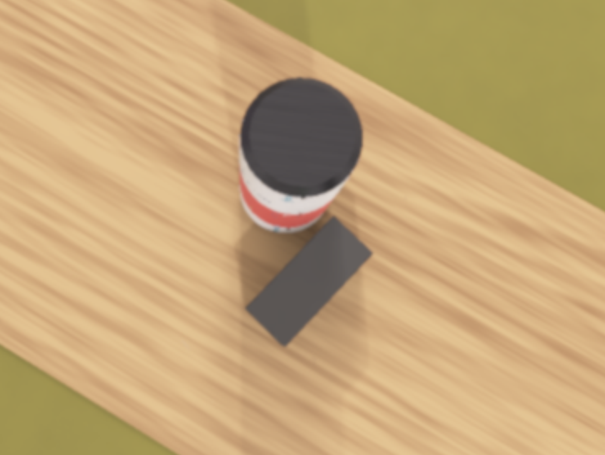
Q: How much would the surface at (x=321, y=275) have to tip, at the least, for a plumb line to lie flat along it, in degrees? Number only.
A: 90
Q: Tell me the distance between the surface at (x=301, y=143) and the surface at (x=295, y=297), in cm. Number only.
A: 11.0
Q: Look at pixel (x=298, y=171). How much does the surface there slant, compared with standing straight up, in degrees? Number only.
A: 90
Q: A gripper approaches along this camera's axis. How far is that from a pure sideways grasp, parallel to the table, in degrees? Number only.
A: 81
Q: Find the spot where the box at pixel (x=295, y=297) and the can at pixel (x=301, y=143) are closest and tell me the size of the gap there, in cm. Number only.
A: 0.6
